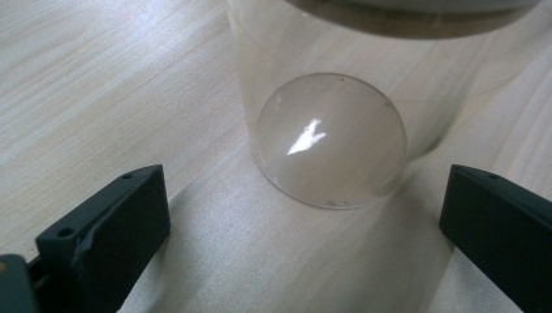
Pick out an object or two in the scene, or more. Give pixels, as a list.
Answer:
- clear jar [328, 140]

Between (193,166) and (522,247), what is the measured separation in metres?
0.098

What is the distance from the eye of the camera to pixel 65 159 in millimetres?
108

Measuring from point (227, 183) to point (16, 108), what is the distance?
9.8cm

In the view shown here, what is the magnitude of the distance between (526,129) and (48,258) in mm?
161

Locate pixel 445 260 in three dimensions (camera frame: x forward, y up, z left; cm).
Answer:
(9.2, -3.4, -5.6)

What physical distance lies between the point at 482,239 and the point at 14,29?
0.214 m

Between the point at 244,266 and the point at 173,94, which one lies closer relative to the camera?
the point at 244,266

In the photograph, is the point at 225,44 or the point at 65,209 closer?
the point at 65,209

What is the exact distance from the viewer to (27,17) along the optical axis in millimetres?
145

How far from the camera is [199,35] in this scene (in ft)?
0.457

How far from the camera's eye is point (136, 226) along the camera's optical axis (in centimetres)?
6.9

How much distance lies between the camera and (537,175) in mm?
106

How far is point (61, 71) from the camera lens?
5.07 inches

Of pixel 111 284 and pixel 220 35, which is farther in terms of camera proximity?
pixel 220 35

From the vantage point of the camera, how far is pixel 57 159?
4.26 inches

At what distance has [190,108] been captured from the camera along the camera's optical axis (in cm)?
11.9

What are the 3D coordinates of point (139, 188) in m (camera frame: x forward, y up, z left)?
(0.071, -0.008, 0.034)
